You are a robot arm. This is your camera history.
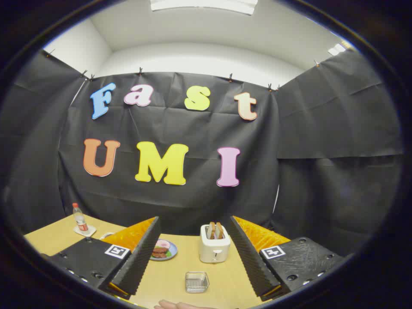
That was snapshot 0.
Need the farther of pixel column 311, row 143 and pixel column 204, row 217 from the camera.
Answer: pixel column 204, row 217
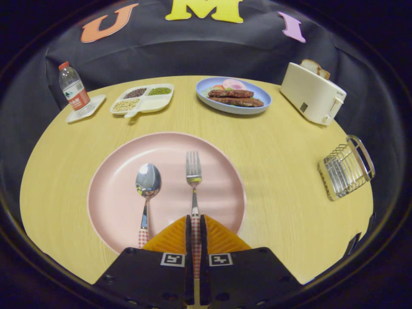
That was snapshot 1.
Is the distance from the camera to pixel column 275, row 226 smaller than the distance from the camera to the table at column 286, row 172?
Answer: yes
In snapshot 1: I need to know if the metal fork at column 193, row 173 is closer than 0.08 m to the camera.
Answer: no
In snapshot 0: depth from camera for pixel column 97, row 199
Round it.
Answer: around 0.75 m
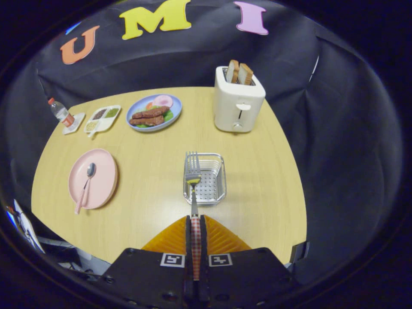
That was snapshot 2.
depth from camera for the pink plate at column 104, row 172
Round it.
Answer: around 0.32 m
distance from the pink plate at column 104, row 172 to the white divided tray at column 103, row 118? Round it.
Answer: around 0.28 m
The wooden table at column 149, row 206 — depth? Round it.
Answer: around 0.29 m
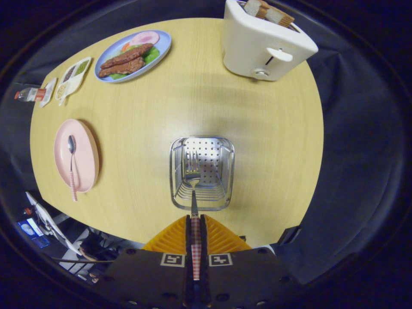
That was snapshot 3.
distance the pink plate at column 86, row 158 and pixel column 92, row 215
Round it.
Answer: around 0.22 m
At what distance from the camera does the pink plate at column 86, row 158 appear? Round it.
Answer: around 0.25 m
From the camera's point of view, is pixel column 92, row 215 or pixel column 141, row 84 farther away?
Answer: pixel column 92, row 215
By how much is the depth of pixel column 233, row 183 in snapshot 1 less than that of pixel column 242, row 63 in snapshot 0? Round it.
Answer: 0.87 m
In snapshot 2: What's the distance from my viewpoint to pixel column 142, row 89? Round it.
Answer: around 0.66 m
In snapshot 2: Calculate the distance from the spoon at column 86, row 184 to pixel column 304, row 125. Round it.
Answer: around 1.11 m
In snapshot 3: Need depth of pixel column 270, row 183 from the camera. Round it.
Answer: around 0.27 m
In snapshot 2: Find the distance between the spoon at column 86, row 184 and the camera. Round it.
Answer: around 0.29 m
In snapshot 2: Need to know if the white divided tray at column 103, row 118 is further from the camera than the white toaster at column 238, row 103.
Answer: yes
